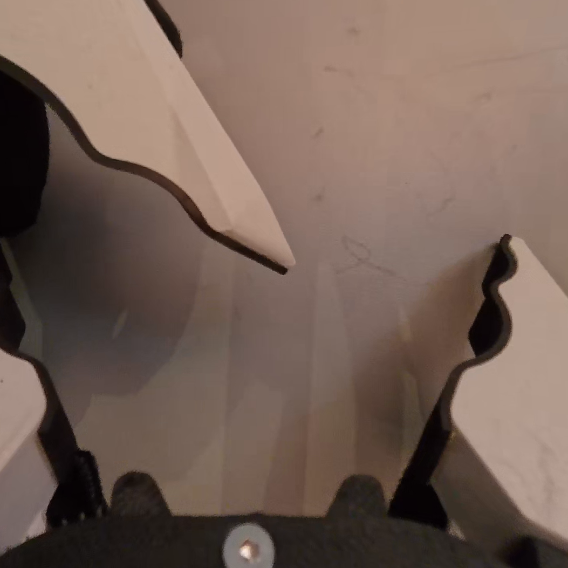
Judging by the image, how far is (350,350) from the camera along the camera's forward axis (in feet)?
0.454

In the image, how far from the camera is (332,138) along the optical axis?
0.474 ft

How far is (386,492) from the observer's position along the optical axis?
136mm

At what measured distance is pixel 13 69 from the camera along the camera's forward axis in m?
0.058

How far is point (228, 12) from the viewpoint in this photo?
145 millimetres

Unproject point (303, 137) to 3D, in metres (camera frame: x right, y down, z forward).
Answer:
(0.006, -0.050, 0.143)

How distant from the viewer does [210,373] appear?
134 millimetres

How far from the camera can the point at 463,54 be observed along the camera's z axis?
5.96 inches

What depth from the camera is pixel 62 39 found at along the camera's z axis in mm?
58

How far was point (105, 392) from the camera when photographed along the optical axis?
0.130 metres
